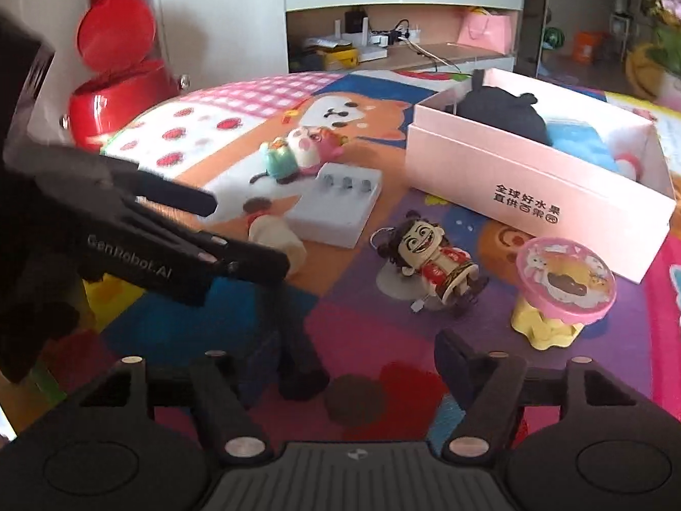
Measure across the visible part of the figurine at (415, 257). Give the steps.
True size ≈ 5.8 cm
Endpoints: (389, 232), (464, 304)
Size in the image = √((464 − 389)² + (304 − 232)²) = 104 px
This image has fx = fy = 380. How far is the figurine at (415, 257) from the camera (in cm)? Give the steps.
Depth = focal length × true size ÷ size in the image = 380 × 5.8 ÷ 104 = 21.2 cm
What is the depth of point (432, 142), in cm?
25.9
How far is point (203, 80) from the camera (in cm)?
106.5
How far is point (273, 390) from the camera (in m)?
0.165
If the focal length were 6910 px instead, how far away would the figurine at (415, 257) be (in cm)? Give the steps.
Depth = focal length × true size ÷ size in the image = 6910 × 5.8 ÷ 104 = 385.4 cm
